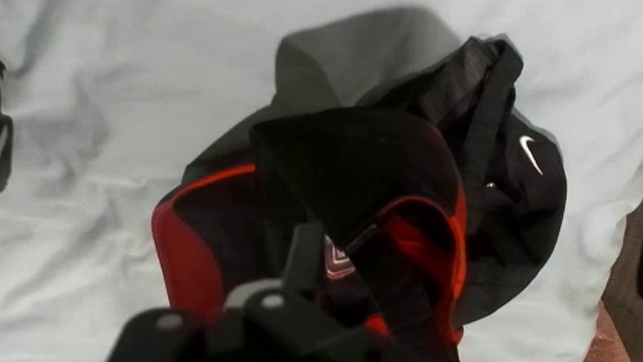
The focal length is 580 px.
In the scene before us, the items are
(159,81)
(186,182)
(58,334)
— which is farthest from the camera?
(58,334)

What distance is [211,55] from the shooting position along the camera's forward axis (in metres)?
0.377

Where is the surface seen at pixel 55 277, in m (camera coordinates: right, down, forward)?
(-0.219, 0.080, 0.506)

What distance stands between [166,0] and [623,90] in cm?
29.4

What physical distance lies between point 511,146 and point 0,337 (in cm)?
47.3

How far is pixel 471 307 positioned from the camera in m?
0.361

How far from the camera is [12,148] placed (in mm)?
436

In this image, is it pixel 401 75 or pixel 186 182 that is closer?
pixel 401 75

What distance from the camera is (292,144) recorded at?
288 millimetres

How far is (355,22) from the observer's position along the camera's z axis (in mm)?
359

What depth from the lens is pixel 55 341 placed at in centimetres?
54.5

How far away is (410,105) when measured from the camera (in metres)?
0.370

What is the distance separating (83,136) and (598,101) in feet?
1.144

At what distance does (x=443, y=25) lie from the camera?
356 mm

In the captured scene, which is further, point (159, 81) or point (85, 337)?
point (85, 337)

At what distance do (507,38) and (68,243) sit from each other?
1.208 feet

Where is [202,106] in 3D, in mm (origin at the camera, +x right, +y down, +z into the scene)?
(-78, -49, 396)

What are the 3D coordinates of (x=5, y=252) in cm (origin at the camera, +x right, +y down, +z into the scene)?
(-25.2, 5.7, 49.5)

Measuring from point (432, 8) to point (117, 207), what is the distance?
27.3 centimetres

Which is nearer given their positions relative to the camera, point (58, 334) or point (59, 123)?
point (59, 123)

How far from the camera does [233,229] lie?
16.94 inches

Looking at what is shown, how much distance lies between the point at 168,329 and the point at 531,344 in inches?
18.35

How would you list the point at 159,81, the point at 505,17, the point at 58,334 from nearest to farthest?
1. the point at 505,17
2. the point at 159,81
3. the point at 58,334
